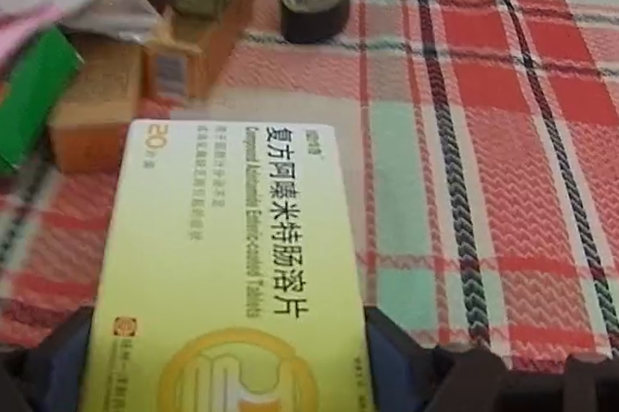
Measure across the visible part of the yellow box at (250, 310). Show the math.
Real size ≈ 5.9 cm
Opposite edges: (95, 310), (362, 311)
Size in pixels = sqrt((362 - 95)^2 + (311 - 310)^2) = 267 px
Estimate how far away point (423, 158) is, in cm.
22.9
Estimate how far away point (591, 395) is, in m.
0.07
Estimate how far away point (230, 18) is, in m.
0.26
